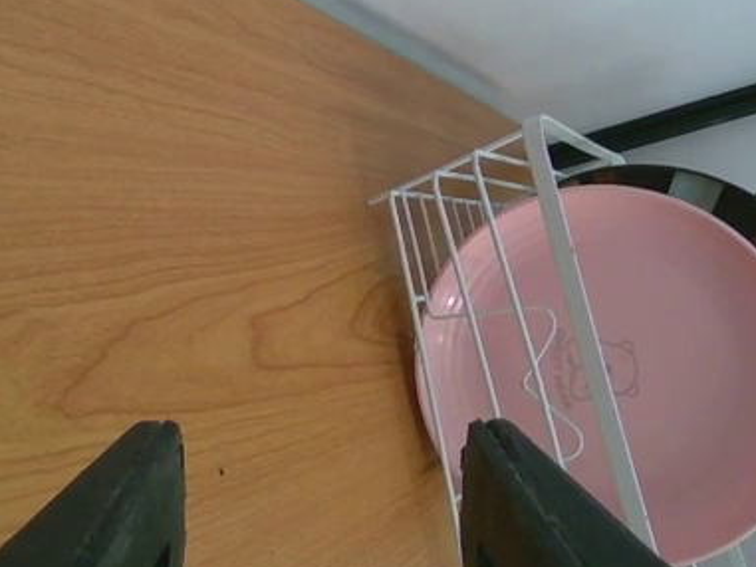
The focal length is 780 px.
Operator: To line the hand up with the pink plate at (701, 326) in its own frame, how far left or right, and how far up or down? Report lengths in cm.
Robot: 20.2 cm right, 16.6 cm down.
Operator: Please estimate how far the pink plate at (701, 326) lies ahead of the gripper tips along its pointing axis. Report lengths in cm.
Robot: 26.8 cm.
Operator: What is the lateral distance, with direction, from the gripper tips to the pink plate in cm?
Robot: 20.2 cm right.
